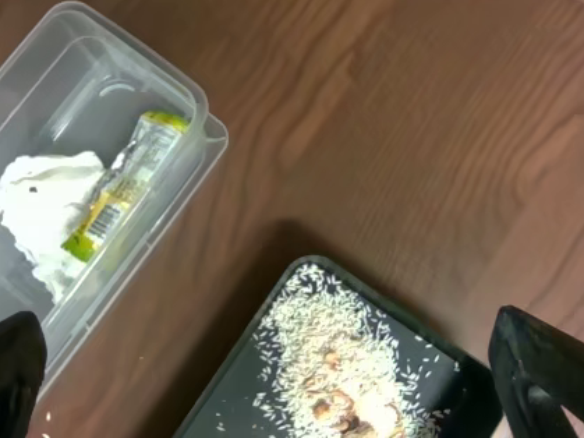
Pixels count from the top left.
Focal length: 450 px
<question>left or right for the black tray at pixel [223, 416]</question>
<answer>left</answer>
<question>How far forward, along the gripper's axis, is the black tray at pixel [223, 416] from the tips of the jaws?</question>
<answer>18.3 cm</answer>
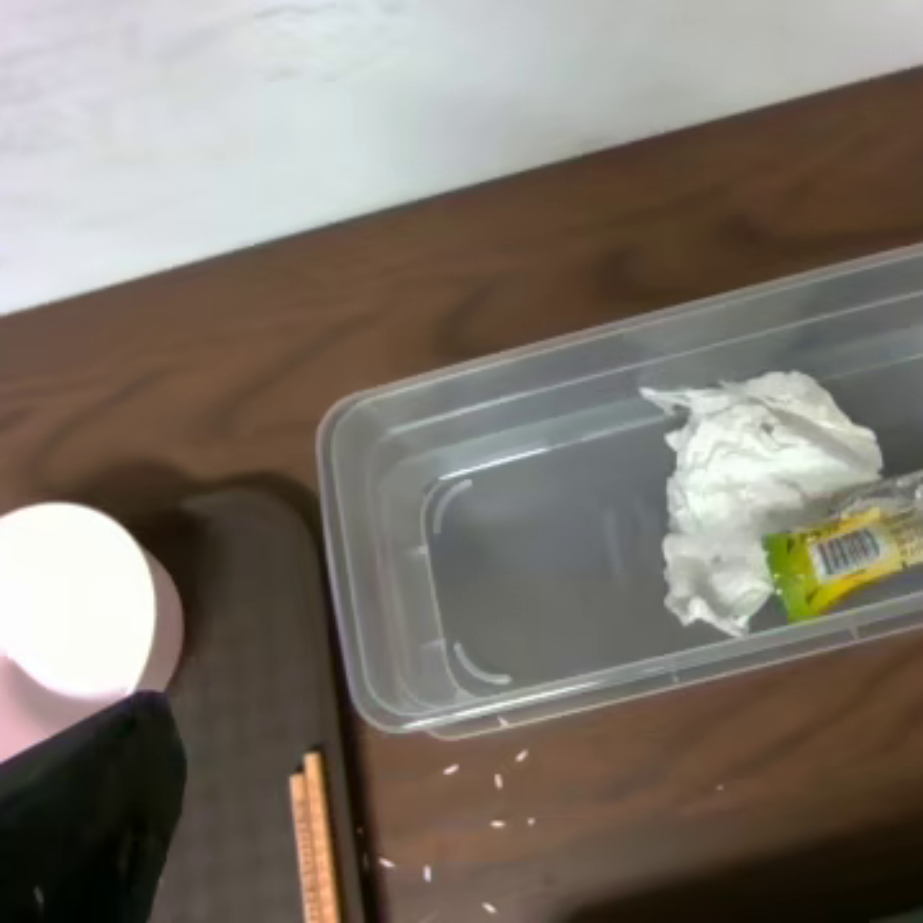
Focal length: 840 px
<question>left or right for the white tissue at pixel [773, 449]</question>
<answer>right</answer>
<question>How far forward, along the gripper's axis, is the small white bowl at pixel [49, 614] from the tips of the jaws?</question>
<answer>26.8 cm</answer>
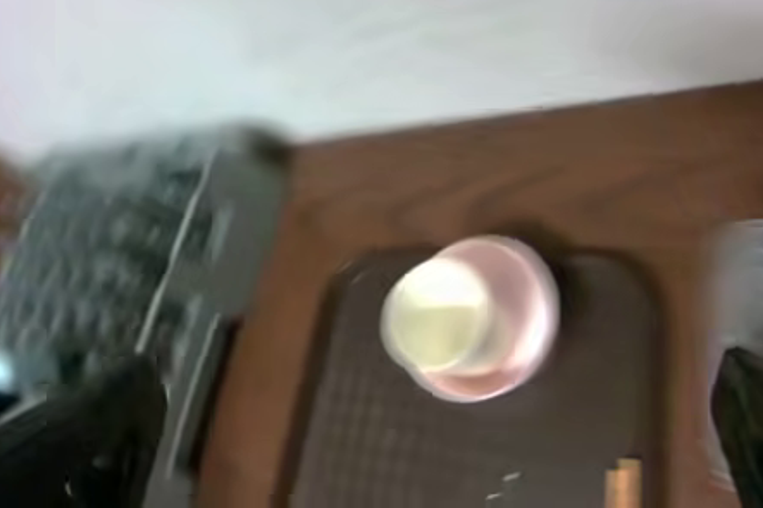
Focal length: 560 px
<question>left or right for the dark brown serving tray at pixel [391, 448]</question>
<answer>left</answer>
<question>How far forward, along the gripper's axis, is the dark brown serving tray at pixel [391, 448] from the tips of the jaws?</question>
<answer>24.9 cm</answer>
